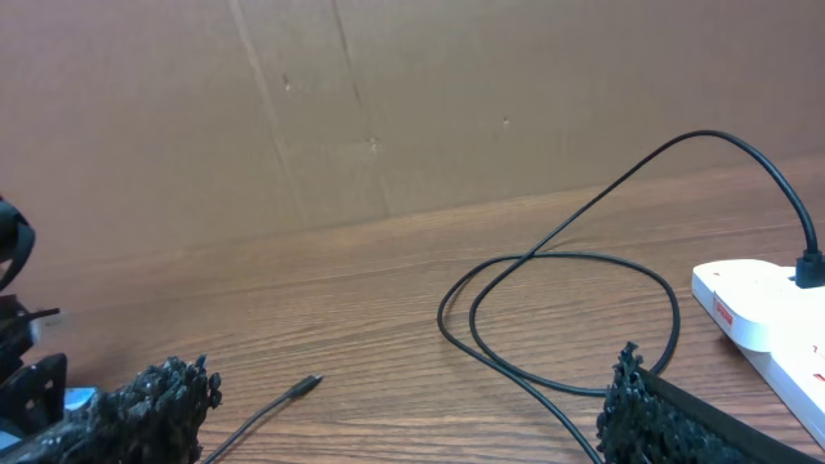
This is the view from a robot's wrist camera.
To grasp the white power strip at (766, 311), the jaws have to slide right.
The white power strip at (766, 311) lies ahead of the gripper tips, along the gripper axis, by 0.143m.
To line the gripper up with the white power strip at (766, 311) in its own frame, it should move 0.221m right and 0.081m down.
